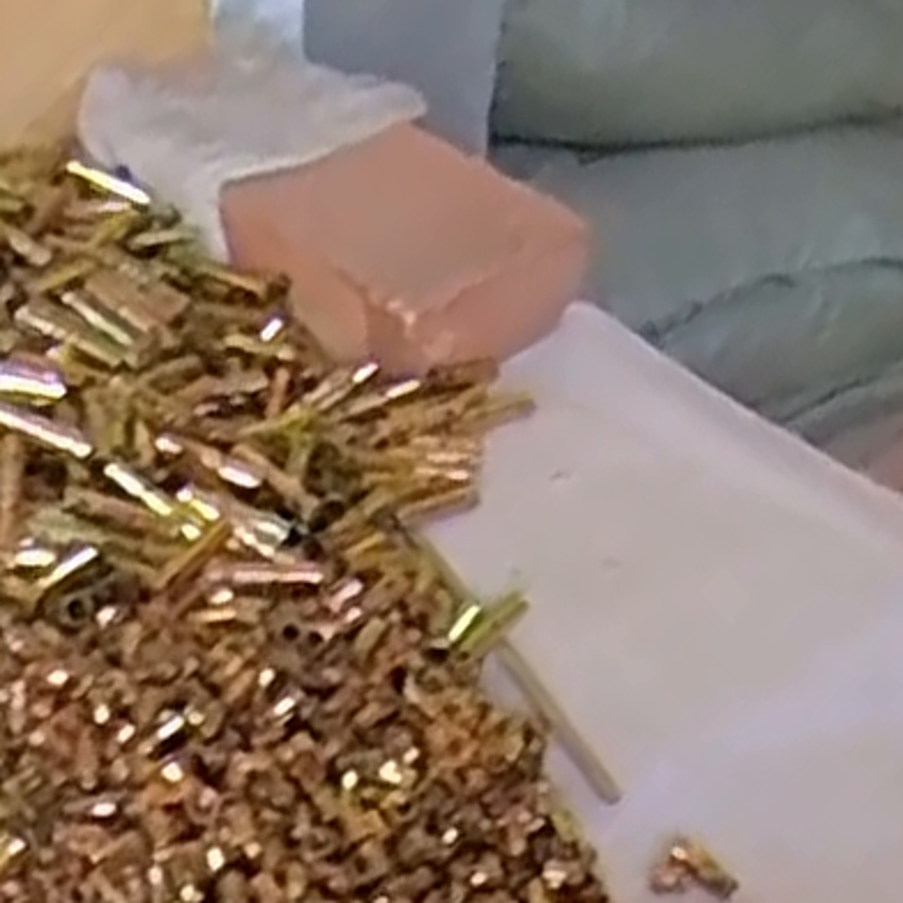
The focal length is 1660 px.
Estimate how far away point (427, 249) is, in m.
0.719
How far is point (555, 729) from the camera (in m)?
0.572
